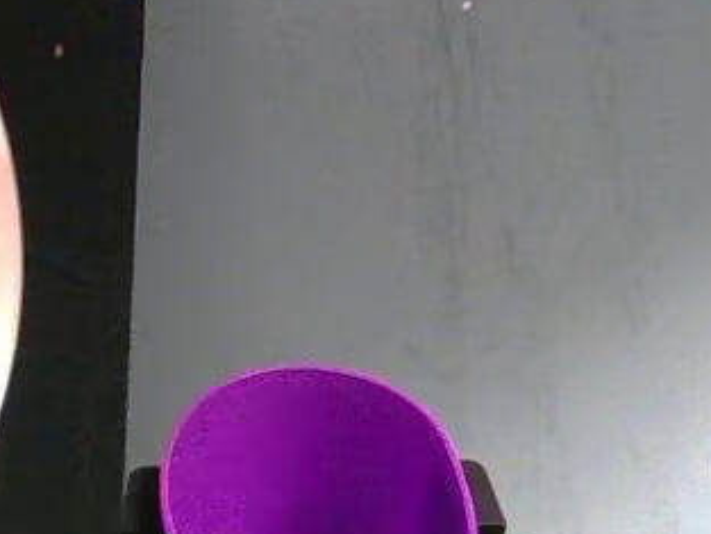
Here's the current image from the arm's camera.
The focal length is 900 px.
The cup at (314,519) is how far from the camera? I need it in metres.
0.173 m
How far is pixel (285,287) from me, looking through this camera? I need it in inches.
30.1 in
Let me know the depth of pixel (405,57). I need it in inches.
31.3 in
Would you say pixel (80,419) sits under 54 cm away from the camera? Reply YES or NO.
YES
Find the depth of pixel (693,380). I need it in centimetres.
69.2 cm
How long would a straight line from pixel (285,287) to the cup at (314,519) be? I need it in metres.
0.596 m
